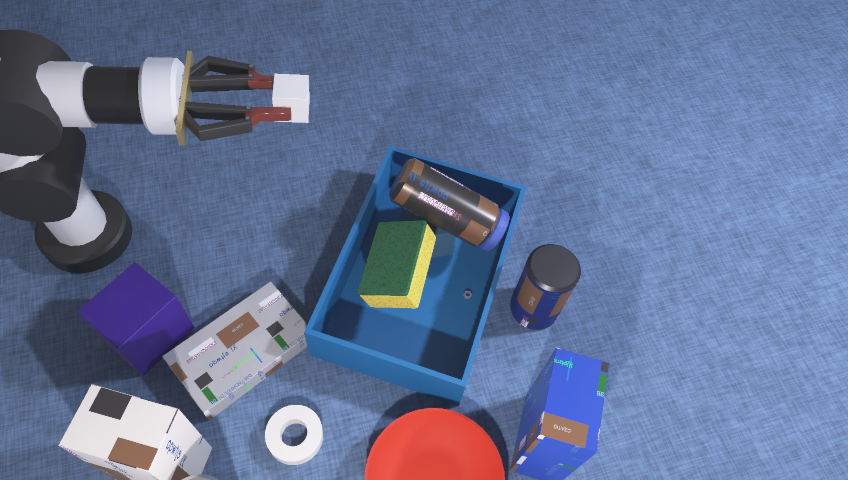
The estimated depth of the jar at x=448, y=205 from the camera is 82.6 cm.
The can at x=544, y=286 lies at roughly 78.9 cm from the camera.
Looking through the camera, the box at x=238, y=349 is about 81.8 cm away.
The estimated depth of the point at x=549, y=479 from the camera is 77.8 cm.
